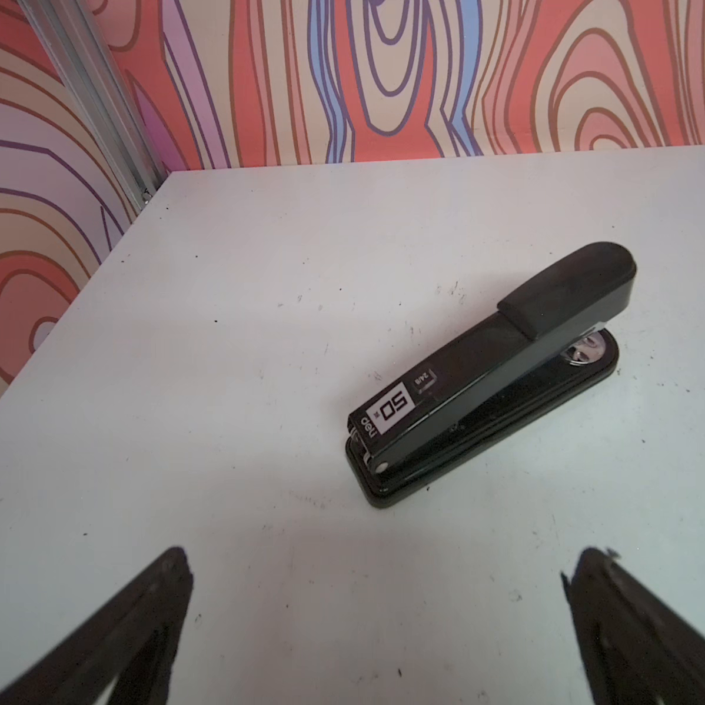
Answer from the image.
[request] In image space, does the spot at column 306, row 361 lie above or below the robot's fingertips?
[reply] above
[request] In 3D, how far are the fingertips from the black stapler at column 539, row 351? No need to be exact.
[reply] 11 cm
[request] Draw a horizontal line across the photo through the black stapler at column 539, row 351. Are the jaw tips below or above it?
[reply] below
